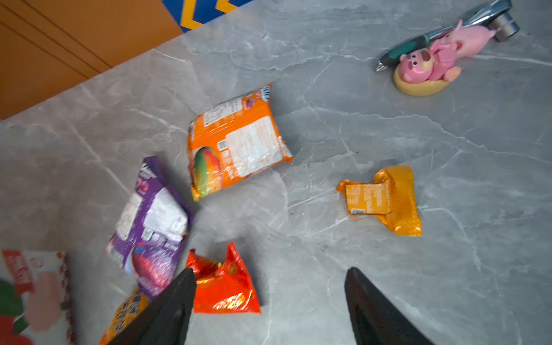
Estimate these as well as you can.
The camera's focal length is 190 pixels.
Do you know how far the fingertips are from the yellow packet at column 382, row 200? Report lengths in millimeters. Return JSON.
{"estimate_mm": 174}
